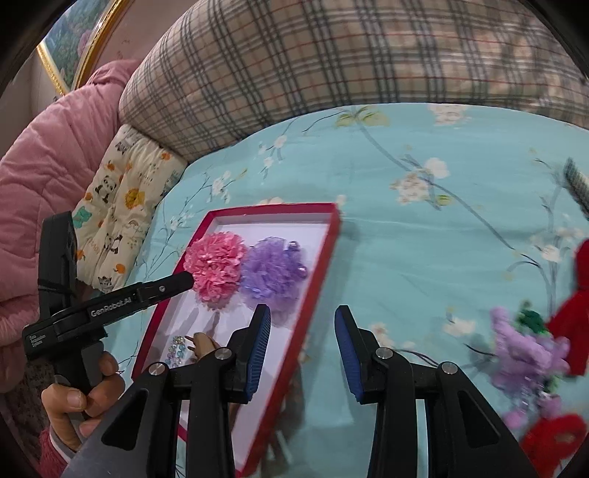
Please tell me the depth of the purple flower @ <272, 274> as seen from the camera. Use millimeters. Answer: It's roughly 219 mm from the lens.
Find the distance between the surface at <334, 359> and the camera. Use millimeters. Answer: The depth is 174 mm.
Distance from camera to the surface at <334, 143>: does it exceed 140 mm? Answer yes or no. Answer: yes
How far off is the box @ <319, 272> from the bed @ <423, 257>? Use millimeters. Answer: Estimated: 101 mm.
